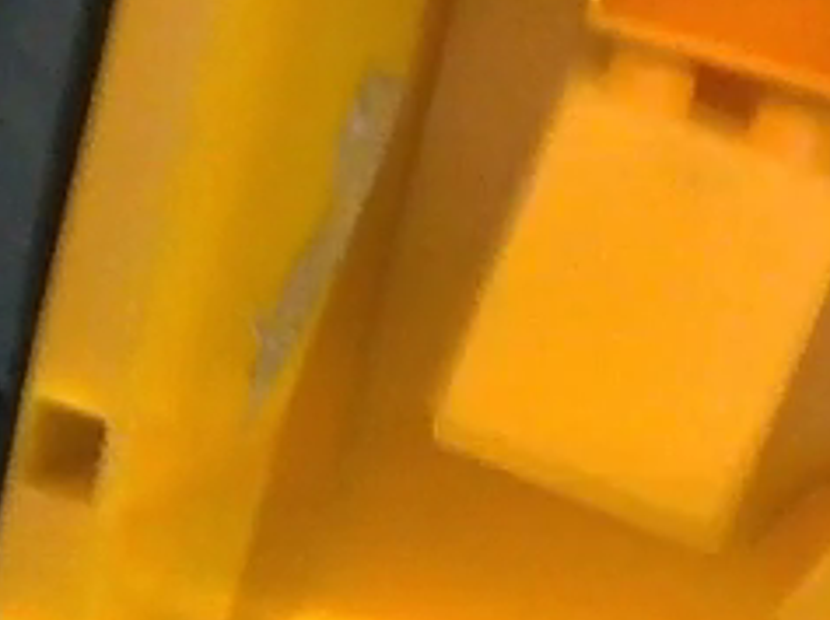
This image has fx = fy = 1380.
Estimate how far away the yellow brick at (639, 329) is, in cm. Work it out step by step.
Actual size ≈ 4.0 cm
Edges: (573, 494), (722, 127)
Size in pixels = √((722 - 573)² + (494 - 127)²) = 396 px
Depth = focal length · actual size / size in pixels = 1380 · 4.0 / 396 = 13.9 cm
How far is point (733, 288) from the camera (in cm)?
13.8
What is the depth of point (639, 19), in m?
0.14
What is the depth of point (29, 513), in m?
0.11
